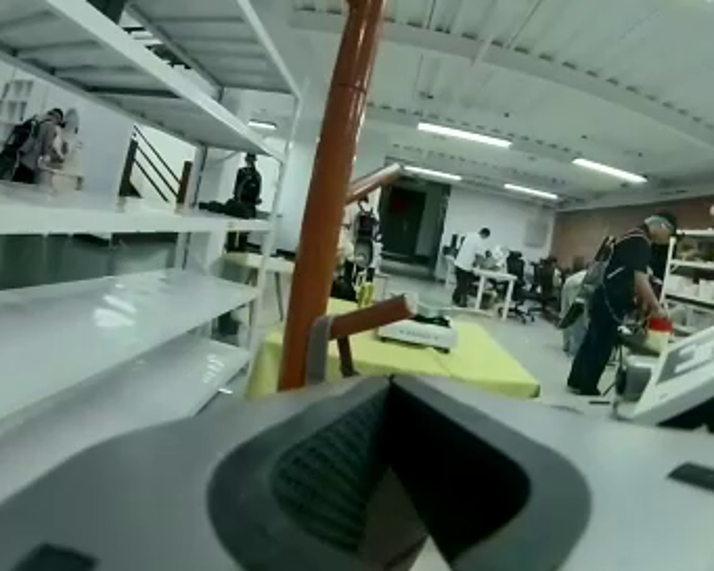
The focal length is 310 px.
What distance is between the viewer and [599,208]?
3.738 metres

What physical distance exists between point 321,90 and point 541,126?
270.8 centimetres

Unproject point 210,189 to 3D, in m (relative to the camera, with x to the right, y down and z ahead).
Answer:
(-0.912, -0.563, 1.800)

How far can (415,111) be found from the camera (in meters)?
3.543

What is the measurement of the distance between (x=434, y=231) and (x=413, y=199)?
544 millimetres

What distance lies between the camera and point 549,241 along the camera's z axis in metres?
4.047

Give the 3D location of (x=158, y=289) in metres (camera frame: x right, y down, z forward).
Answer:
(-0.938, 0.047, 1.395)

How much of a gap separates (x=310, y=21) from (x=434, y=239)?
3.177 m

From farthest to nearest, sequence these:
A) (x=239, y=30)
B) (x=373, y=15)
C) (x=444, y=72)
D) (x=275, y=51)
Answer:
1. (x=444, y=72)
2. (x=275, y=51)
3. (x=239, y=30)
4. (x=373, y=15)

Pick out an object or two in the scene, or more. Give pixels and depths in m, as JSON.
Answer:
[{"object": "coat rack", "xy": [340, 107], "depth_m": 0.217}]

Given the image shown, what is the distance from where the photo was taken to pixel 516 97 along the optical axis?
2.578 meters

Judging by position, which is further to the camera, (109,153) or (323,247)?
(109,153)

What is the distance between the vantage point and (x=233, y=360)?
1.817 meters

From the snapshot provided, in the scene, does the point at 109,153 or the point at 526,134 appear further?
the point at 526,134

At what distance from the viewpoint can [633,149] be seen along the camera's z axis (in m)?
2.801

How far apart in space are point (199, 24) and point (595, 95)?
2.845 m

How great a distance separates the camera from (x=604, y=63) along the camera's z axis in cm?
164.2

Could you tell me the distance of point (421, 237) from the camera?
4393 mm
